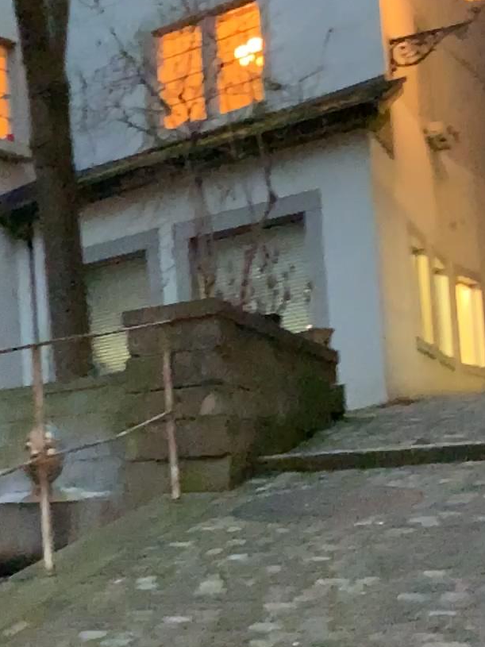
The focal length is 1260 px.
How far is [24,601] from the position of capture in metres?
3.84

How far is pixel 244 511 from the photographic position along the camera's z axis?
4818 millimetres

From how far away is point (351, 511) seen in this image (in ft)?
15.2

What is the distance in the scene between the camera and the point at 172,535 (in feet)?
15.0
